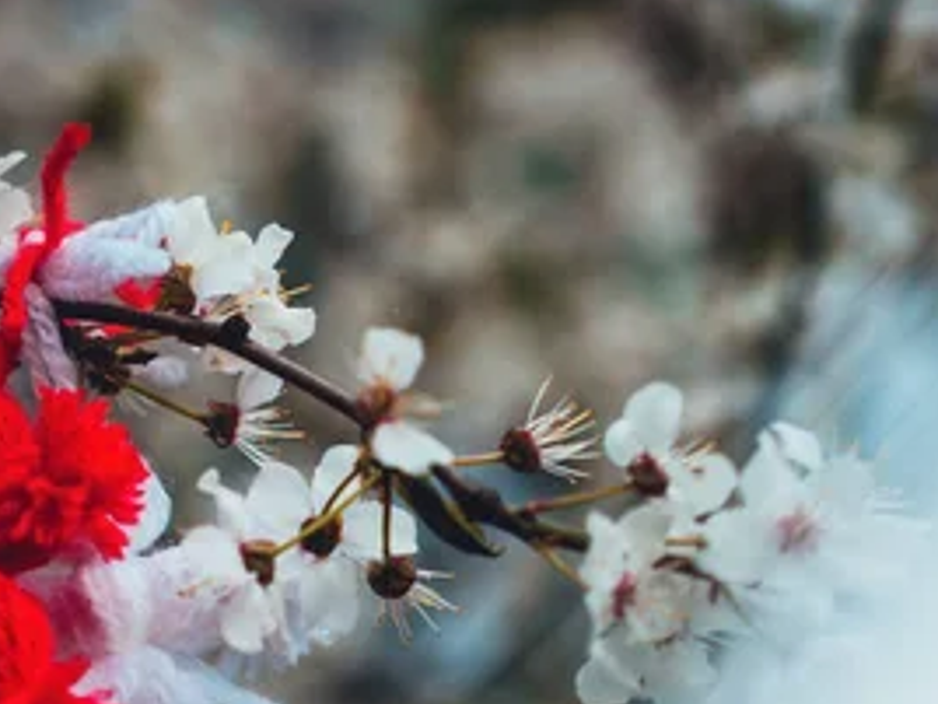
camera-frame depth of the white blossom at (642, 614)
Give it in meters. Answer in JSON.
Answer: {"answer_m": 0.256}
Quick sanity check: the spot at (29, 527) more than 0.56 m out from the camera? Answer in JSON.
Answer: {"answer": false}
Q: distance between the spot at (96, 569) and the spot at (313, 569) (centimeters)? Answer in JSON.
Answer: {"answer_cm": 2.9}
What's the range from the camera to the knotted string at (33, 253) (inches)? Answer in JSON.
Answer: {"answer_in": 10.6}
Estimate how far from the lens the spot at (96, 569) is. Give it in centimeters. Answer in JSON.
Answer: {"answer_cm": 26.4}
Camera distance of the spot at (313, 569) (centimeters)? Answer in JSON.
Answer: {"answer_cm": 26.5}
